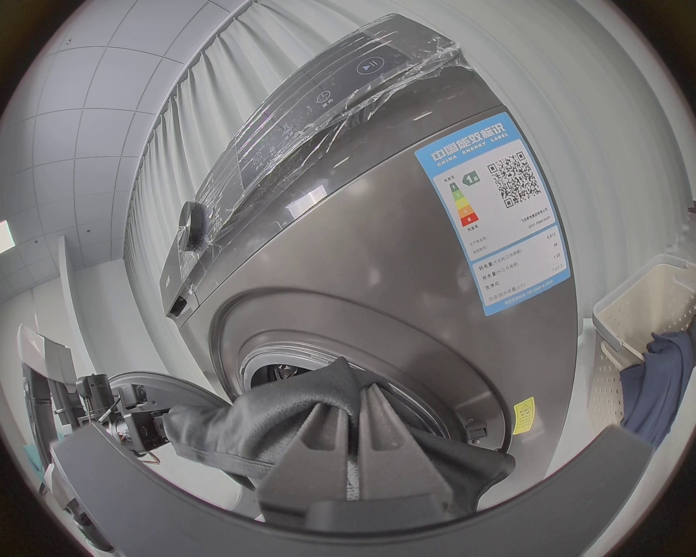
Prompt: Seen from the camera, which is farther off, point (436, 181) or point (451, 399)?
Response: Seen from the camera, of point (436, 181) and point (451, 399) the further one is point (451, 399).

Prompt: Is the camera closer to point (407, 337) than to point (369, 111)? Yes or no?
Response: No.

Prompt: Answer this for the image: point (349, 203) closer to the camera than point (353, 324)? Yes or no?
Response: Yes.

